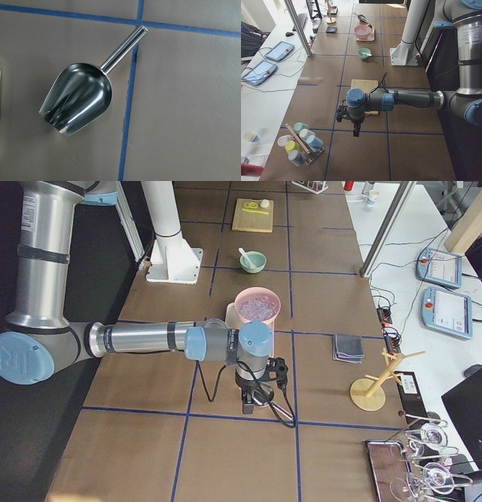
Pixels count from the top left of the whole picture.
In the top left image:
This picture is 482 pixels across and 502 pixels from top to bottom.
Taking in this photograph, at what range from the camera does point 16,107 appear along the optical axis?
12.98 inches

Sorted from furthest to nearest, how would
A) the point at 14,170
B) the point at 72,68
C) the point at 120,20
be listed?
1. the point at 14,170
2. the point at 120,20
3. the point at 72,68

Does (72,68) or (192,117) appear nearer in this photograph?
(72,68)

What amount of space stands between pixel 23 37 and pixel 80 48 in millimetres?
105

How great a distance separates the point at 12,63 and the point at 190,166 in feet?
1.299

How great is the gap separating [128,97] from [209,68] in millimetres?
163

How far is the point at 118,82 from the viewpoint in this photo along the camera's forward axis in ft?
1.082

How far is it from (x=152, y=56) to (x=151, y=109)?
4.01 inches

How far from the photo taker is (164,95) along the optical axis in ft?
1.095

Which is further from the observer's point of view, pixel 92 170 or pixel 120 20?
pixel 92 170

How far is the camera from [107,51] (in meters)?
0.324

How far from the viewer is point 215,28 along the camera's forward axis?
324 millimetres

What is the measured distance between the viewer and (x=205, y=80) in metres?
0.333

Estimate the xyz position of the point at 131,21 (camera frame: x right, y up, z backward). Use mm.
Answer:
(19, 126, -320)

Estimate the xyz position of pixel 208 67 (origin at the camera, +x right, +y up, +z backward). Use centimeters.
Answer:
(16.6, 4.3, -33.1)

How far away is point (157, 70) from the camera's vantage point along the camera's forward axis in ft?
1.080

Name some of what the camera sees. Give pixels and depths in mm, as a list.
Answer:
- steel scoop (77, 100): 300 mm

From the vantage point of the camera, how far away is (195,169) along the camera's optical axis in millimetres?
348
